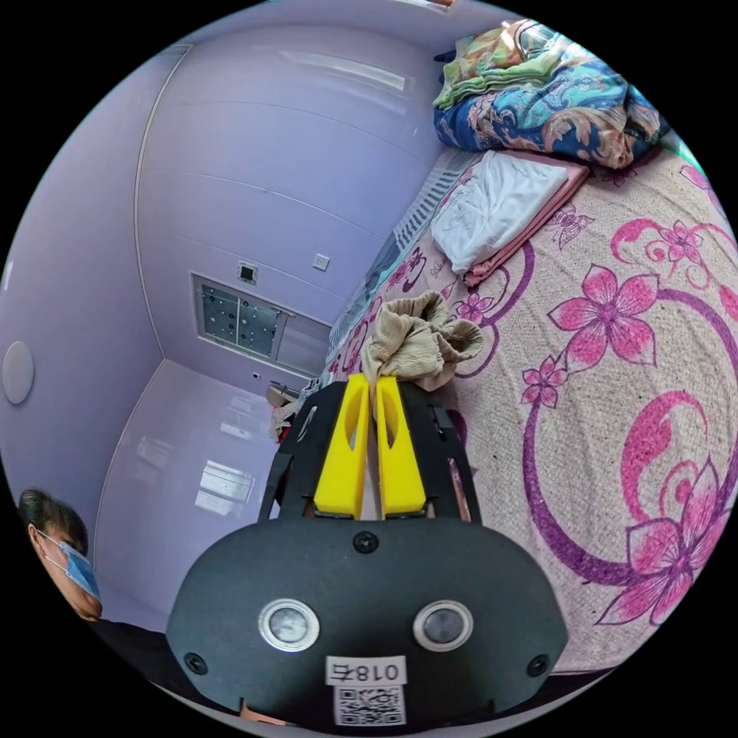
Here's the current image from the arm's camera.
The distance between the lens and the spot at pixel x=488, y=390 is 23.6 cm.
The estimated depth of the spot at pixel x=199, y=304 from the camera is 151.0 cm.
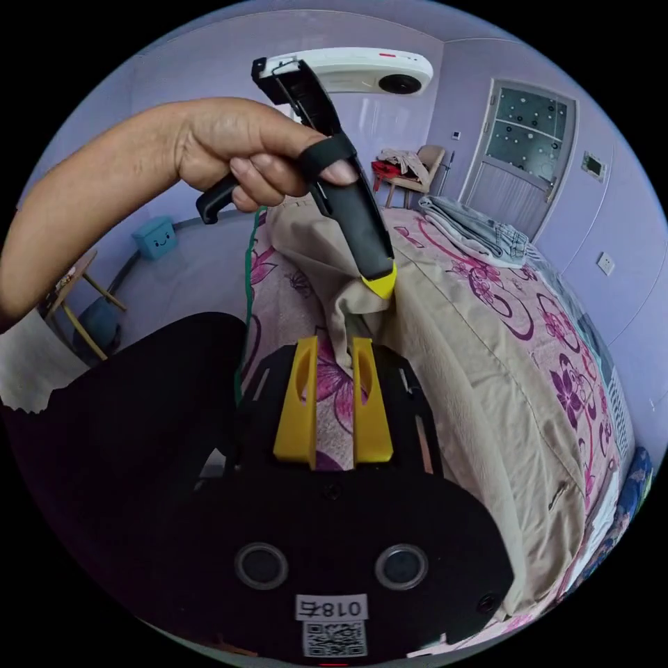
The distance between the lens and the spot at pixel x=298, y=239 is 33.7 cm.
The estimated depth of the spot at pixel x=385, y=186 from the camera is 151.8 cm.
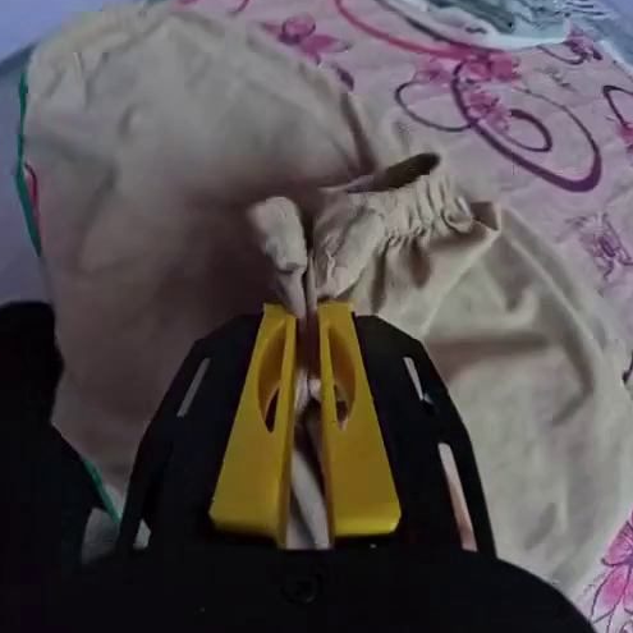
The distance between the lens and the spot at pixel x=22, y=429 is 22.5 cm.
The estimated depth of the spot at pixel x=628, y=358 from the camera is 25.8 cm.
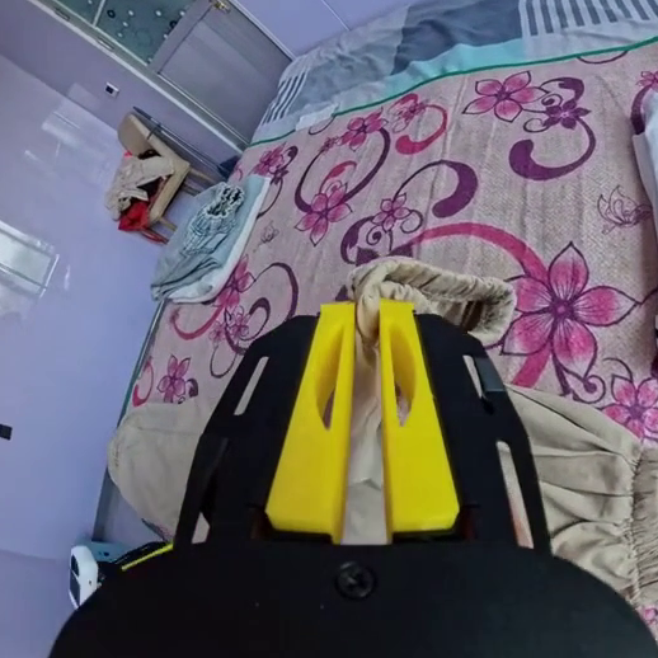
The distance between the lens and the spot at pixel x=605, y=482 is 21.4 cm.
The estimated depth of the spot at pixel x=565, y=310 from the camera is 30.4 cm.
